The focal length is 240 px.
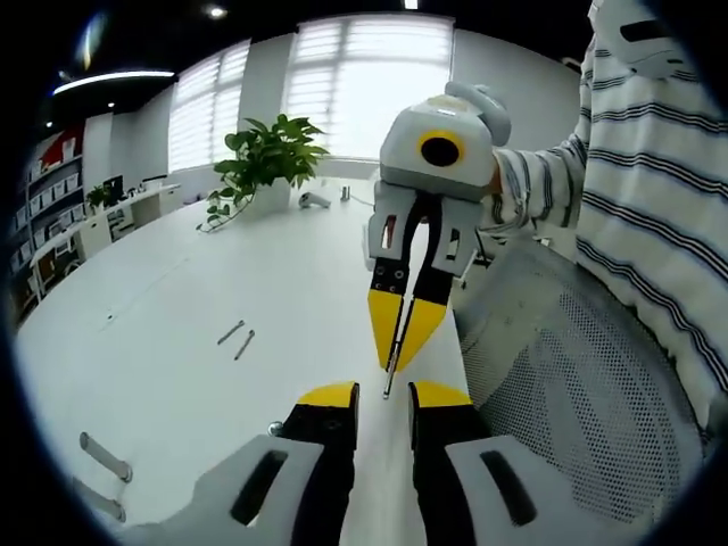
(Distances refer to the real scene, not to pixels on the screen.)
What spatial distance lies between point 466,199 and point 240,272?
41.5 cm

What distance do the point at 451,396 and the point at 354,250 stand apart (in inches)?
18.55

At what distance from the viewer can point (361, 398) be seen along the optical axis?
0.721ft

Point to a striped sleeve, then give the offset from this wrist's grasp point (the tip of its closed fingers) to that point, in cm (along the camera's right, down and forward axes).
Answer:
(548, 183), offset (20.5, -17.4, 10.9)

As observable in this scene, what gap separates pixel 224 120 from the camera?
6.906 ft

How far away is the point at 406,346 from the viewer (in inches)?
5.40

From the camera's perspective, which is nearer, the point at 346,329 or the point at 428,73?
the point at 346,329

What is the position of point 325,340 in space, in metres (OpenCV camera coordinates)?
(-0.066, 0.078, 0.288)

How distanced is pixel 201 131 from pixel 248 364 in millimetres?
3686

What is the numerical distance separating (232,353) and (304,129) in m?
0.76

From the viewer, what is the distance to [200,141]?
2.25 m

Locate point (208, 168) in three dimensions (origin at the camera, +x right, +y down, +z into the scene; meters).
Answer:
(-2.276, -1.461, 2.386)

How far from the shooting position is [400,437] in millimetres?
184

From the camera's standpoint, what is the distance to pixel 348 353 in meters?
0.27

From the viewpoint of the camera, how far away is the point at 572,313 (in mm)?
201

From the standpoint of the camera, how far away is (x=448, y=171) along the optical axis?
0.14 m

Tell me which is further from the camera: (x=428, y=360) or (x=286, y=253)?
(x=286, y=253)

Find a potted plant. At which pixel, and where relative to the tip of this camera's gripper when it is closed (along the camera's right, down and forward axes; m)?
(269, 154), offset (-0.341, -0.440, 0.500)

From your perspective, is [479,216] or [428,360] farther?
[428,360]
